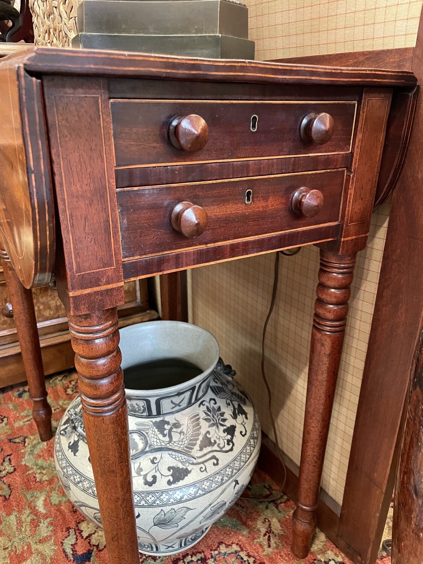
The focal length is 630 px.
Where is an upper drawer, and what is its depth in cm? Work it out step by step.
Location: (224, 130)
Edge pixels: (114, 134), (352, 127)
Size in pixels = sqrt((352 - 114)^2 + (134 - 127)^2) = 238 px
Physical size: about 30.8 cm
Depth = focal length * physical size / size in pixels = 630 * 30.8 / 238 = 81.5 cm
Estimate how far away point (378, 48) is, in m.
0.979
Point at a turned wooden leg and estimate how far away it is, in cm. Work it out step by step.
Location: (321, 387)
Edge pixels: (299, 557), (337, 254)
Size in pixels = sqrt((337 - 299)^2 + (557 - 254)^2) = 305 px
Physical size: about 52.2 cm
Depth = focal length * physical size / size in pixels = 630 * 52.2 / 305 = 107.8 cm
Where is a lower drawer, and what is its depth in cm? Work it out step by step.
Location: (222, 209)
Edge pixels: (120, 225), (342, 191)
Size in pixels = sqrt((342 - 120)^2 + (225 - 191)^2) = 225 px
Physical size: about 30.1 cm
Depth = focal length * physical size / size in pixels = 630 * 30.1 / 225 = 84.3 cm
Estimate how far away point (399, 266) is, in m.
1.017
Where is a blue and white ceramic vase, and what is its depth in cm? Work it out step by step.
Location: (171, 441)
Edge pixels: (144, 552), (198, 328)
Size in pixels = sqrt((198 - 144)^2 + (552 - 328)^2) = 230 px
Physical size: about 40.7 cm
Depth = focal length * physical size / size in pixels = 630 * 40.7 / 230 = 111.5 cm
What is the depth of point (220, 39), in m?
0.882
